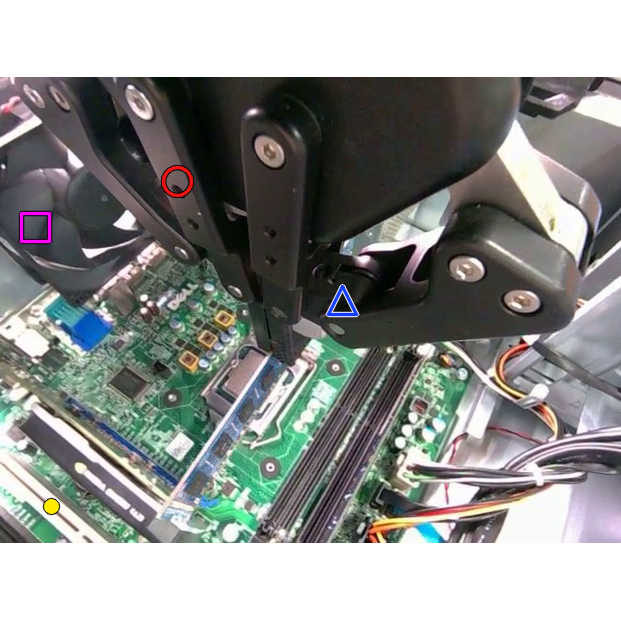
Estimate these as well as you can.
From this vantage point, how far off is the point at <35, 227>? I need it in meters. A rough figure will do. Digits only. 0.18
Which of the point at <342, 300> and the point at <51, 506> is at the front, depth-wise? point at <342, 300>
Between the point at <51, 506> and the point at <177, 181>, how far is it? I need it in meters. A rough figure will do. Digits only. 0.20
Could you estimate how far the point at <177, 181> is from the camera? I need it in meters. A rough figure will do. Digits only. 0.08
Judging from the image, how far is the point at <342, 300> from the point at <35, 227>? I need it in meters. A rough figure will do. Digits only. 0.15
